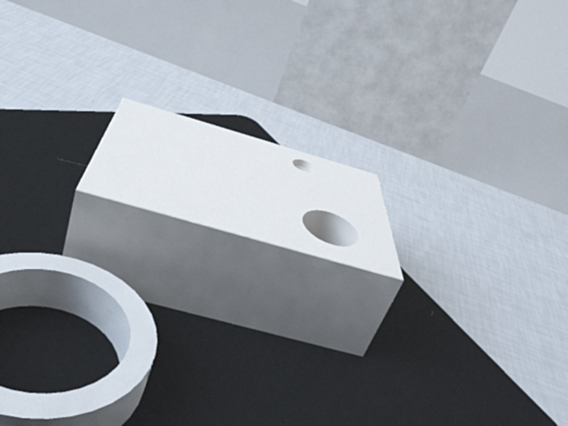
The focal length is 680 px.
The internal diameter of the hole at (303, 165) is 0.015m.
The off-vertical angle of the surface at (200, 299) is 0°.
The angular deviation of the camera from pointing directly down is 60°.
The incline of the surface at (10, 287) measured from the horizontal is 90°.
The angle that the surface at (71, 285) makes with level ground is 90°.
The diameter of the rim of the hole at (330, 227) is 0.033m.
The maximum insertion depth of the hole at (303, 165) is 0.005m.
